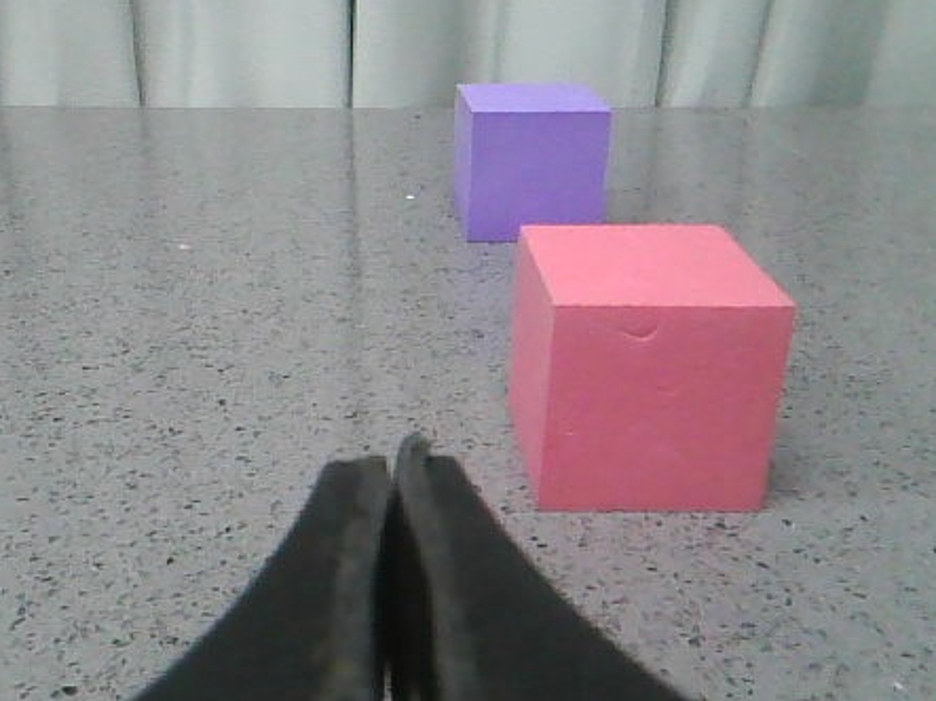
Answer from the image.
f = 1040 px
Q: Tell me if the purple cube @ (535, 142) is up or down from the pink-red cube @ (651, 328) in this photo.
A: up
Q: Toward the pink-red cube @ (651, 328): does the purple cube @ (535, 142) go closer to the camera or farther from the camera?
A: closer
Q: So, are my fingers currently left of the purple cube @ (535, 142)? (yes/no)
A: yes
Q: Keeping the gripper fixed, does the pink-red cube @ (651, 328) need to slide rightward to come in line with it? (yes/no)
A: no
